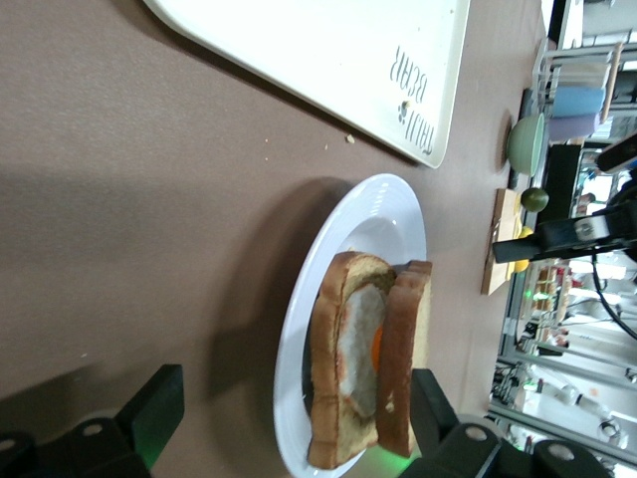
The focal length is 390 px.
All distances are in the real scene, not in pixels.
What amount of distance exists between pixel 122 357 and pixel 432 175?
0.382m

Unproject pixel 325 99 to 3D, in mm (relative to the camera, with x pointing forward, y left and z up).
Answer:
(240, -3, 90)

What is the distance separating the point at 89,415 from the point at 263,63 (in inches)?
6.73

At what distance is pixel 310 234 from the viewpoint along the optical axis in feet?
0.843

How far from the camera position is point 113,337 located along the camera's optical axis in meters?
0.152

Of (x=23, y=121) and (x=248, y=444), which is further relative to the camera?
(x=248, y=444)

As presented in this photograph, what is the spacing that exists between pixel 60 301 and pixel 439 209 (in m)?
0.438

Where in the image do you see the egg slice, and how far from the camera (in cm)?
(356, 370), 25.1 cm

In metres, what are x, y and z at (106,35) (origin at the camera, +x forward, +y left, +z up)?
(0.133, 0.074, 0.072)

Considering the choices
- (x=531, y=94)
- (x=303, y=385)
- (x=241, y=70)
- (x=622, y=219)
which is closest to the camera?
(x=241, y=70)

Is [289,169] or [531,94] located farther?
[531,94]

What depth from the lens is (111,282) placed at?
0.485 ft

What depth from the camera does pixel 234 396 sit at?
0.218 meters

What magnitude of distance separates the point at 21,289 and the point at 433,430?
0.139 m

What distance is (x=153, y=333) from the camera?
0.167m

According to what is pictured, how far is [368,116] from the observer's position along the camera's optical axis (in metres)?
0.293

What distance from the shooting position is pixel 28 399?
0.130 m

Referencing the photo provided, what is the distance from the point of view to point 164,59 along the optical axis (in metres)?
0.152
